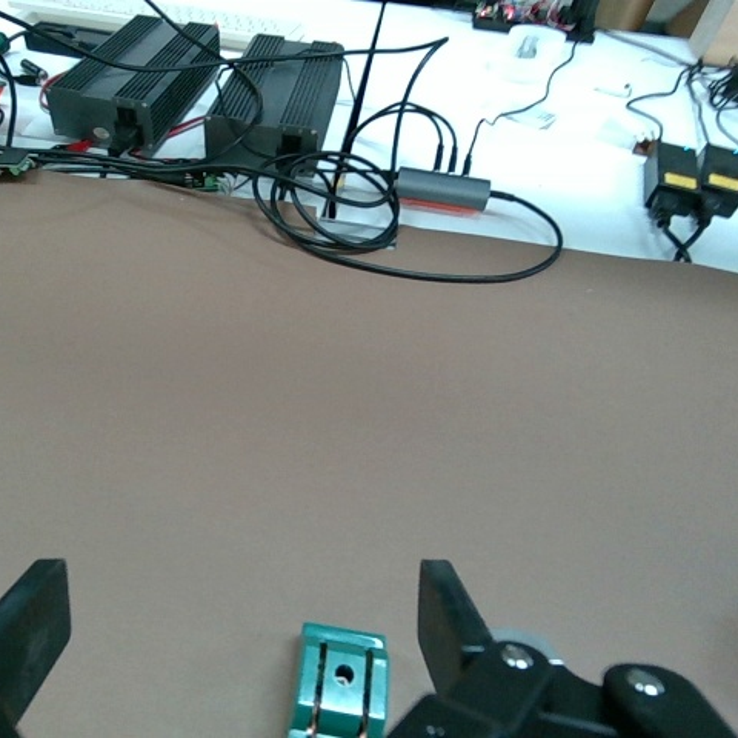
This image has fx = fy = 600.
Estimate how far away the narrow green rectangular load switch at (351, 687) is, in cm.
27.0
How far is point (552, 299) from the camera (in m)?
0.53
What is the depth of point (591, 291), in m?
0.53
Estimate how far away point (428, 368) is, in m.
0.46
